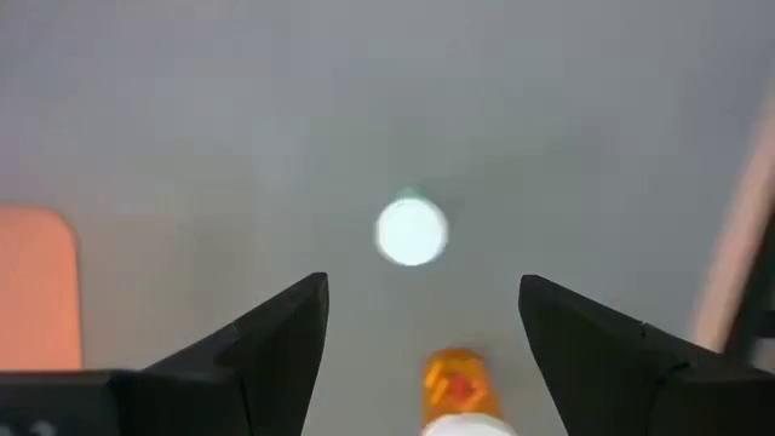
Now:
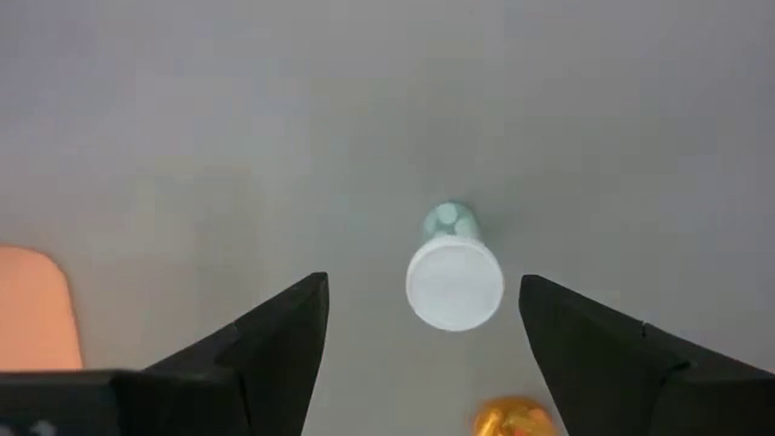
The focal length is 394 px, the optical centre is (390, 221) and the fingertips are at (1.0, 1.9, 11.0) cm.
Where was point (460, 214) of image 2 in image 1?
[422, 196]
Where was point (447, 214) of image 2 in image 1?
[410, 196]
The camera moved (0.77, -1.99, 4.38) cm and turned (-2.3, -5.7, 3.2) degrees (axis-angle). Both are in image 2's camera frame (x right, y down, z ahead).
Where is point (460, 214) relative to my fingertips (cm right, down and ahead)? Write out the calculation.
Match in image 1: (422, 196)
Lens distortion: small
With the camera's turn undone = (422, 196) rotated by (2.3, 5.7, -3.2) degrees = (460, 177)
Disparity in y = 177 − 214 = -37 px
Pixels from centre = 177 − 221 = -44 px
Depth = (focal length × move down − pixels from centre × move ahead) / disparity = (394 × (-1.99) − (-44) × 4.38) / (-37) = (-784.06 − (-192.72)) / (-37) = -591.34 / (-37) = 16.0 cm
Right of the camera = (x − centre x) × depth / focal length = (460 − 390) × 16.0 / 394 = 2.8 cm
Down from the camera = (y − centre y) × depth / focal length = (214 − 221) × 16.0 / 394 = -0.3 cm
Offset = (right, down, depth) − fingertips = (2.8, -0.3, 16.0) − (1.0, 1.9, 11.0) = (1.8, -2.2, 5.0) cm
Would the fingertips close on that exact spot? no
